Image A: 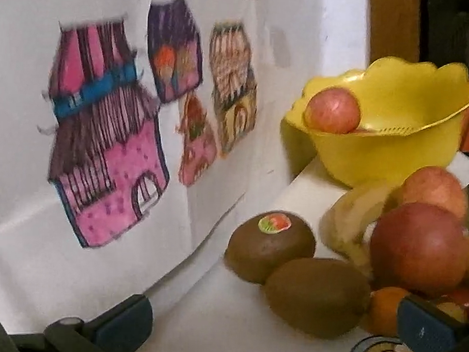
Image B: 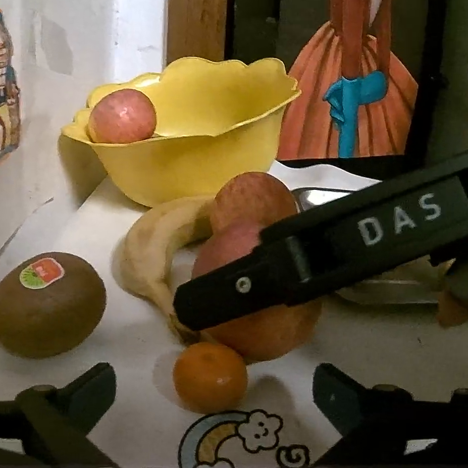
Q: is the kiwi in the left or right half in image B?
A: left
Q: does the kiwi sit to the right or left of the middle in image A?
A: right
